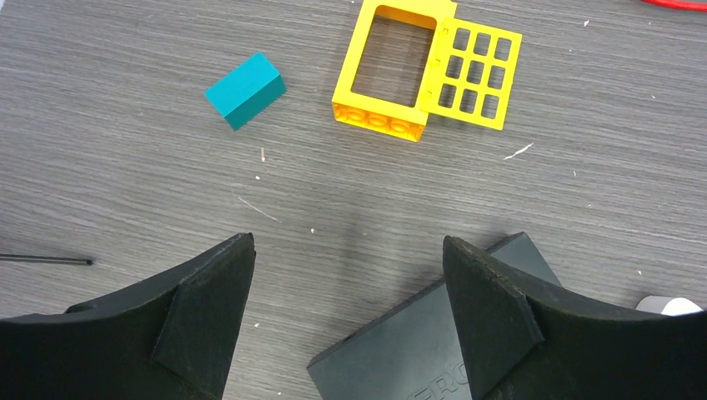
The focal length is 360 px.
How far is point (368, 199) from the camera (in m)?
0.26
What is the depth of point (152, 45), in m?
0.28
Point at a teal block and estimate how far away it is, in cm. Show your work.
Pixel: (242, 95)
Edge pixels: (219, 112), (275, 68)
Size in pixels = sqrt((275 - 219)^2 + (112 - 68)^2) = 71 px
Actual size: about 4.9 cm
Depth = focal length * actual size / size in pixels = 360 * 4.9 / 71 = 24.8 cm
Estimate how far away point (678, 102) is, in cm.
26.5
